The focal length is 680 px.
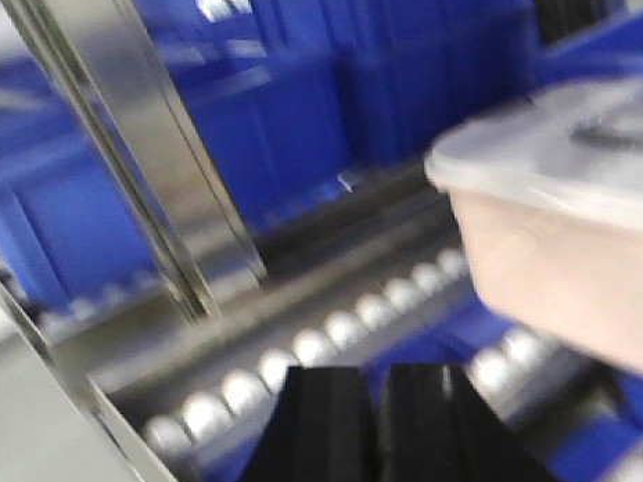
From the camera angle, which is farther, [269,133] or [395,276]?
[269,133]

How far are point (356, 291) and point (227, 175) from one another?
0.956ft

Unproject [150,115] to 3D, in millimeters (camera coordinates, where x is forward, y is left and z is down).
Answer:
(548, 132, -98)

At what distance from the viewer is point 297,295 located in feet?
2.152

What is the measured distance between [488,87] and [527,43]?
84mm

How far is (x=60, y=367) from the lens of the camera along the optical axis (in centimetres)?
75.1

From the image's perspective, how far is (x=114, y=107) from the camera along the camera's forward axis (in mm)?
530

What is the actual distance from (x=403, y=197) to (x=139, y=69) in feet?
1.205

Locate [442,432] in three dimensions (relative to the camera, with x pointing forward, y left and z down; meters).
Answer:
(0.098, -0.017, 0.027)

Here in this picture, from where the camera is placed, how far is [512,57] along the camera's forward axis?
98.5 cm

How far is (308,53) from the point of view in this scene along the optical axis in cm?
87.5

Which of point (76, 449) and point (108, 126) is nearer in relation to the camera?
point (108, 126)

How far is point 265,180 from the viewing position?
0.912 metres

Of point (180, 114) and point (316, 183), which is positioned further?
point (316, 183)

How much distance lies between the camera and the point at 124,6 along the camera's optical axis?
53.6cm

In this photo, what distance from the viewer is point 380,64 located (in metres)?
0.848

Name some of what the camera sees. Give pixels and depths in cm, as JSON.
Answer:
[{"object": "lidded white bin", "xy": [633, 263], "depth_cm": 40.1}]

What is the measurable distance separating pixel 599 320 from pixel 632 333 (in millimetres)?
24
